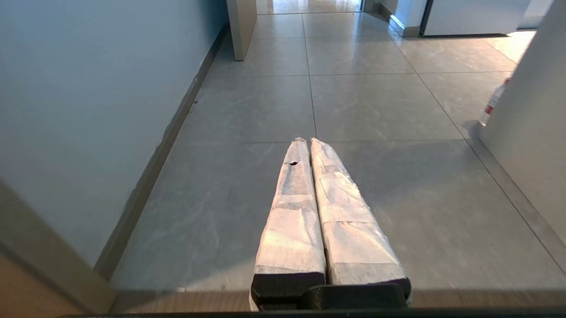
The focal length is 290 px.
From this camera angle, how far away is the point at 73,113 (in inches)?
25.16

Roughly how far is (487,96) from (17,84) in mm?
1738

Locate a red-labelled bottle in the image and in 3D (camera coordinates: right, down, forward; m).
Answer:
(492, 104), at (0.841, -0.240, 1.156)

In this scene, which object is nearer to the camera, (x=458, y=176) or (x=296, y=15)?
(x=458, y=176)

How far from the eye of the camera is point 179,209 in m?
0.935

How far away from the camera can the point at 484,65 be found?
1671 millimetres

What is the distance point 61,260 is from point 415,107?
1.396 metres

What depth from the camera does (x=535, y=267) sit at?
2.488 feet

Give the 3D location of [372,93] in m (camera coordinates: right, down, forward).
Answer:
(0.449, -0.356, 1.465)

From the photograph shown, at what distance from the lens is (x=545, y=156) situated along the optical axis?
861 mm

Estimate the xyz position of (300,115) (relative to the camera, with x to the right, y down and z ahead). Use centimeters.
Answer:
(8.0, -22.3, 133.6)

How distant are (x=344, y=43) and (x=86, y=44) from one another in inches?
65.10

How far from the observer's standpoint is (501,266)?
2.504ft

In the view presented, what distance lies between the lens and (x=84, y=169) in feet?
2.203

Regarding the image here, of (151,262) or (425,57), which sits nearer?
(151,262)

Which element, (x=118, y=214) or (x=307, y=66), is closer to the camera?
(x=118, y=214)

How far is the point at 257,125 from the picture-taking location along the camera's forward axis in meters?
1.283

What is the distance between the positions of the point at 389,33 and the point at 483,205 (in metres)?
1.621
